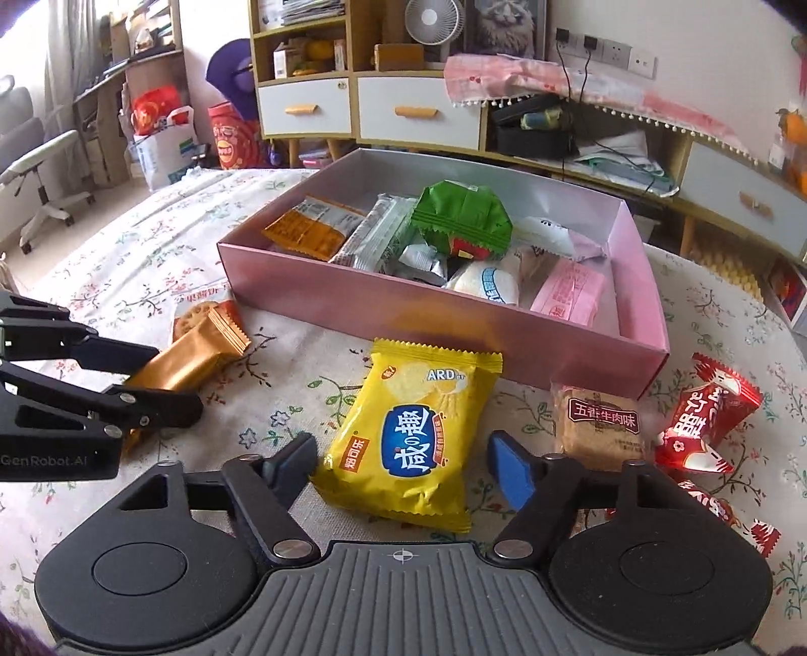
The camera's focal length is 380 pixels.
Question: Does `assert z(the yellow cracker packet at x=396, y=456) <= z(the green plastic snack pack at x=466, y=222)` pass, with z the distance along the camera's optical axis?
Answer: yes

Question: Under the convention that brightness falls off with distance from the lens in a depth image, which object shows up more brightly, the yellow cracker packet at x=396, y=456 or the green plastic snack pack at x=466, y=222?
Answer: the yellow cracker packet

